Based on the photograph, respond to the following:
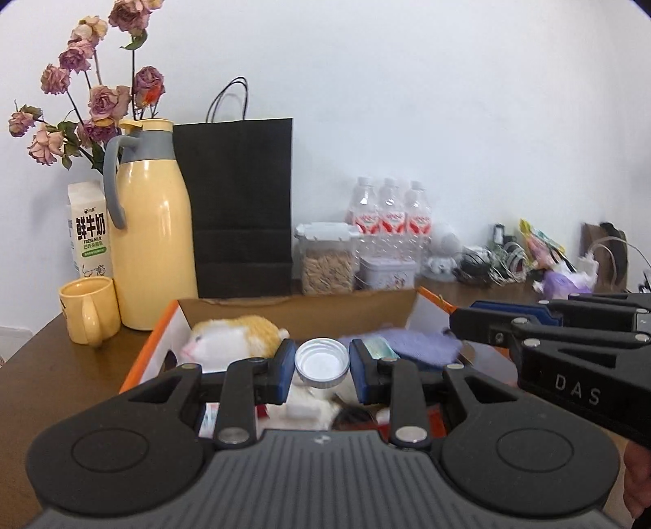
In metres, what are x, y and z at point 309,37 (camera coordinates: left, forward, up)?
(0.033, 0.536, 0.530)

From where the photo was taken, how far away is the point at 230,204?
20.25 inches

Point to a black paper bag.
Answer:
[240,203]

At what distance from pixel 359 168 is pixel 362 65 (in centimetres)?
25.2

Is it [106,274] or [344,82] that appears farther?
[344,82]

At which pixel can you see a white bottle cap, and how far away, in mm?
(322, 363), 136 mm

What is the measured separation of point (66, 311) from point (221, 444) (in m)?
0.428

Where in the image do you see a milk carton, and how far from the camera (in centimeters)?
(87,227), 40.9 centimeters

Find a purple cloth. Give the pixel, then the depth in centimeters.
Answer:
[411, 343], 29.5 centimeters

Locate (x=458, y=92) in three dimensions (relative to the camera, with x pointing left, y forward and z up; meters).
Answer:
(-0.348, 0.627, 0.463)

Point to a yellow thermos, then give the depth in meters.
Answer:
(149, 243), 0.369 meters

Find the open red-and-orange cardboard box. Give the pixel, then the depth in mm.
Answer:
(156,341), 247 mm

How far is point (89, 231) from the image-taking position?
41.4cm

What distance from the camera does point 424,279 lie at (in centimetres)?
68.9

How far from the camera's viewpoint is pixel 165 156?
37.6 centimetres

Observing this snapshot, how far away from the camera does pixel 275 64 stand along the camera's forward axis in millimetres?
545

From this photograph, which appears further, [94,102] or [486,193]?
[486,193]

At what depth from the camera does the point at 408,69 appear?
1.948ft

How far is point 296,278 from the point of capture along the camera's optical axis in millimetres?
605

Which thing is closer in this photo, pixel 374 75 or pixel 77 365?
pixel 77 365

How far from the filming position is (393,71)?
1.937 feet

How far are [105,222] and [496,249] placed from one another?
888 millimetres

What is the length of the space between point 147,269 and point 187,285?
0.236 ft
